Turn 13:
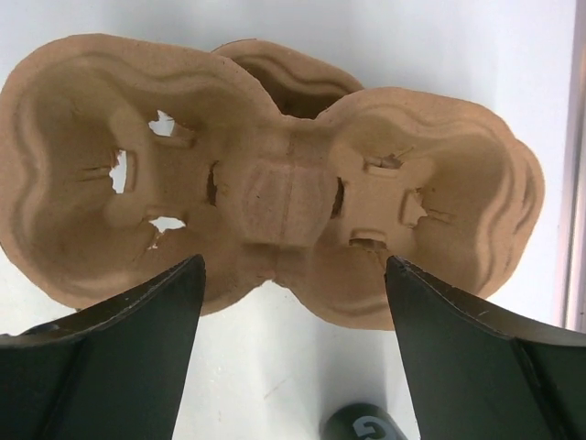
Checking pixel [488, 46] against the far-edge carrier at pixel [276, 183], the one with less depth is the far-edge carrier at pixel [276, 183].
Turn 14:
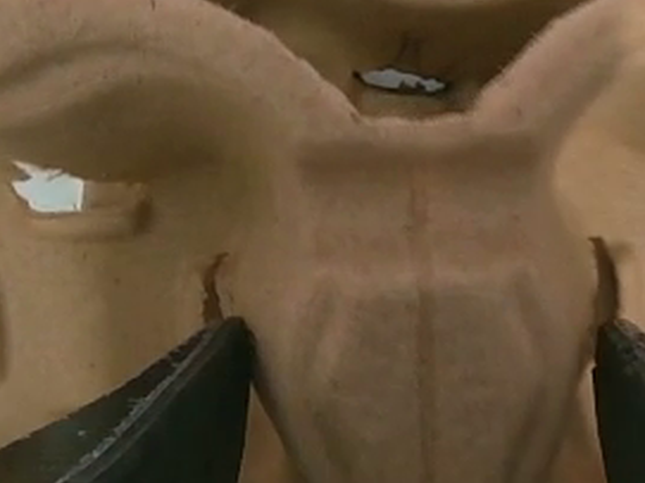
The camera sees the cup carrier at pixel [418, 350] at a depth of 114 mm.
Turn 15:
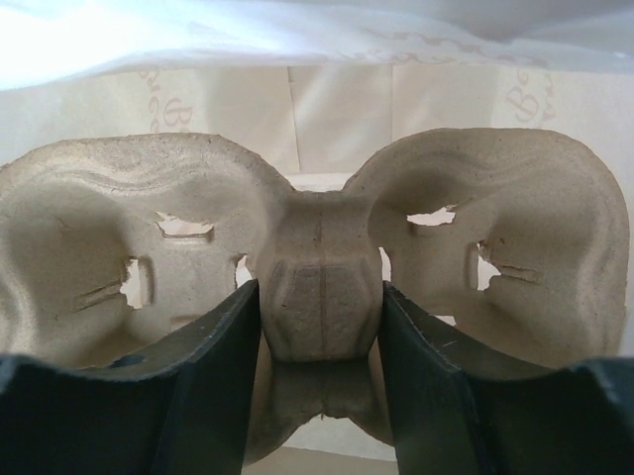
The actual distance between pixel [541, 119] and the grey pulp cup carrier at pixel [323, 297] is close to 240 mm.
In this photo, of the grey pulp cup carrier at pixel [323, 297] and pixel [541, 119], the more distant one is pixel [541, 119].
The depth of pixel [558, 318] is 125 mm.
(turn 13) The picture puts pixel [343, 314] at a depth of 161 mm.
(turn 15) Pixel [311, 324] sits 110 mm from the camera.
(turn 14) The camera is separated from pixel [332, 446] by 118 mm.
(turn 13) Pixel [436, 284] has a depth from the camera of 109 mm.
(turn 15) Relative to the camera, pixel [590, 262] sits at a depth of 116 mm.
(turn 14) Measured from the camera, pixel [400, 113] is 194 mm away.
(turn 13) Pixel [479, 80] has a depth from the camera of 258 mm.
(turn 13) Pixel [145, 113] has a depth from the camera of 156 mm.
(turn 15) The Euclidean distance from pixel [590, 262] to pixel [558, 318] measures 21 mm.
